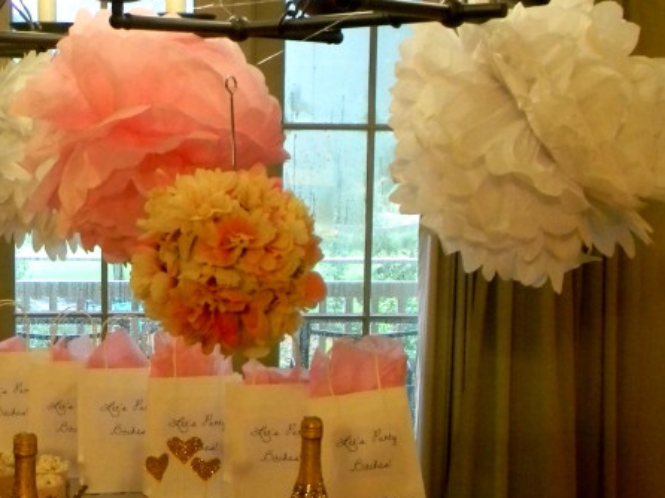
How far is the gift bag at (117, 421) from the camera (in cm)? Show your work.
Edges: (117, 330), (108, 493)
Real span ≈ 36.0 cm
Span in pixels = √((117 − 108)² + (493 − 330)²) = 163 px
Focal length ≈ 1230 px
Distance = focal length × real span ÷ span in pixels = 1230 × 36.0 ÷ 163 = 271.7 cm
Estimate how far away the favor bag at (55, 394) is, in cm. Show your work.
Edges: (63, 339), (50, 454)
Real span ≈ 25.7 cm
Span in pixels = √((63 − 50)² + (454 − 339)²) = 116 px
Distance = focal length × real span ÷ span in pixels = 1230 × 25.7 ÷ 116 = 272.5 cm
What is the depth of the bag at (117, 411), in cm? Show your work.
Edges: (116, 331), (107, 493)
Real span ≈ 35.9 cm
Span in pixels = √((116 − 107)² + (493 − 331)²) = 162 px
Distance = focal length × real span ÷ span in pixels = 1230 × 35.9 ÷ 162 = 272.6 cm
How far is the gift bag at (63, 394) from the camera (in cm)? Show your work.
Edges: (79, 337), (65, 460)
Real span ≈ 27.7 cm
Span in pixels = √((79 − 65)² + (460 − 337)²) = 124 px
Distance = focal length × real span ÷ span in pixels = 1230 × 27.7 ÷ 124 = 274.8 cm
